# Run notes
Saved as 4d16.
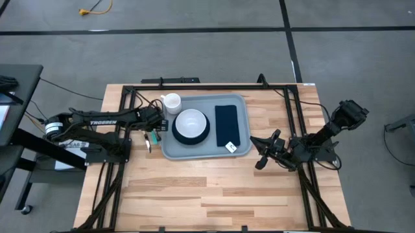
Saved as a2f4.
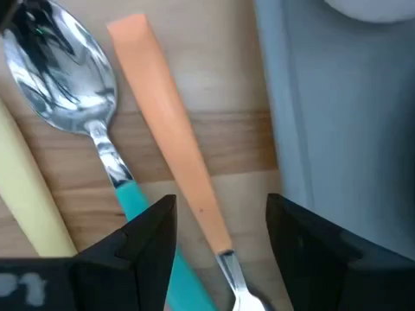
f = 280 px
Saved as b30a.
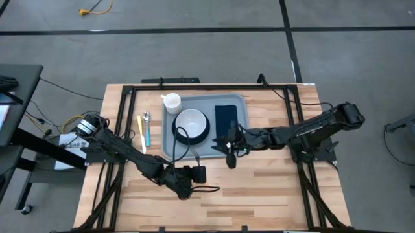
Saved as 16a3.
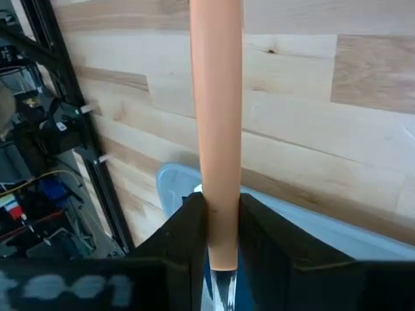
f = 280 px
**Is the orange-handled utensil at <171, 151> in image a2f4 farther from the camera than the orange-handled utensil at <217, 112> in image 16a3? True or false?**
true

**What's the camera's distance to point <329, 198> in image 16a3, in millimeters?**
250 millimetres

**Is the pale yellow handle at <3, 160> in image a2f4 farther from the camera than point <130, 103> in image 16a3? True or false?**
false

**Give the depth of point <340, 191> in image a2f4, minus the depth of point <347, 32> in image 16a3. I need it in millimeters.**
-38 millimetres

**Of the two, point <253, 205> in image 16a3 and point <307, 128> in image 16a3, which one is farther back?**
point <307, 128> in image 16a3

